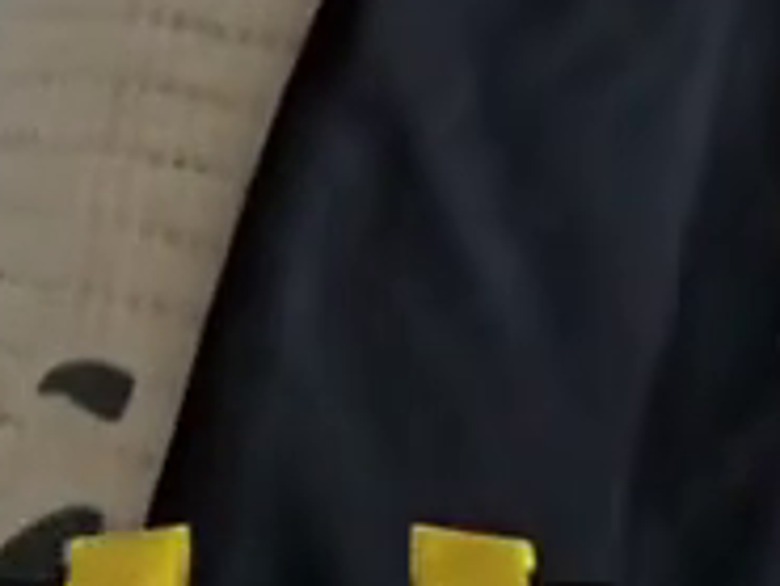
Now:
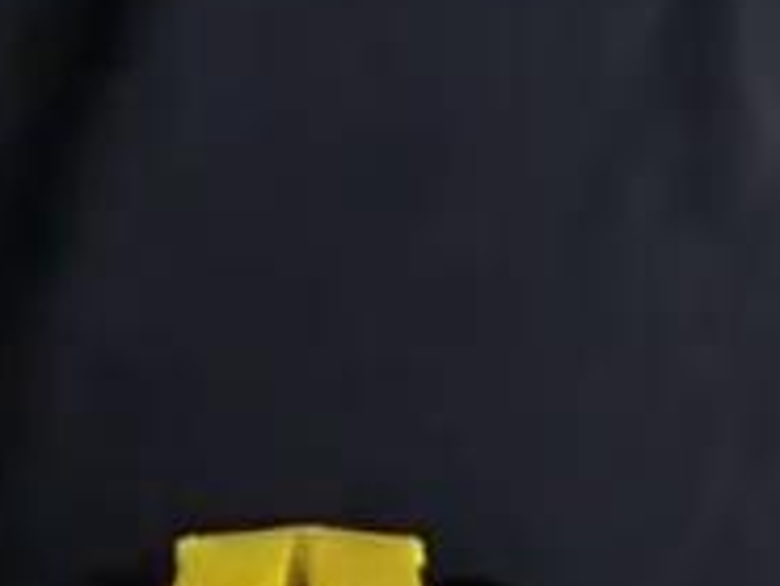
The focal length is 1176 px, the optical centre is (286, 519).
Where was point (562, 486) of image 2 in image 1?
out of view
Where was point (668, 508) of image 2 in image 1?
out of view
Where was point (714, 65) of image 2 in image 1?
out of view
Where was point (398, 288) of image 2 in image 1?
out of view
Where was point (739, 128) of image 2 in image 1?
out of view
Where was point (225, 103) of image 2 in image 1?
out of view
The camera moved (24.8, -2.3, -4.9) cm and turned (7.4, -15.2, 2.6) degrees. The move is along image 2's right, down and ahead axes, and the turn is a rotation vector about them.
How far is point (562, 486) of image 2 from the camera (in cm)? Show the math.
Match in image 1: out of view, so can't triangulate
Depth by eye ≈ 27.5 cm
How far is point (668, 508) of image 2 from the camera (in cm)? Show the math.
Match in image 1: out of view, so can't triangulate
Depth by eye ≈ 27.7 cm
